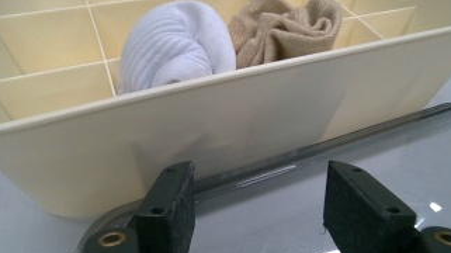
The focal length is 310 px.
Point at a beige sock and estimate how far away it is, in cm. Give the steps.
Position in the image: (283, 30)
Edges: (231, 37), (340, 14)
Apparent size = sqrt((340 - 231)^2 + (37 - 14)^2) = 111 px
Real size ≈ 5.5 cm
Depth = focal length * real size / apparent size = 310 * 5.5 / 111 = 15.4 cm
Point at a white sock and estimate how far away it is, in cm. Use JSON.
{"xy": [173, 52], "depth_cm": 15.1}
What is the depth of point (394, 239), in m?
0.071
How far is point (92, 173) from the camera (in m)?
0.133
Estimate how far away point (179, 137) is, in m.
0.137
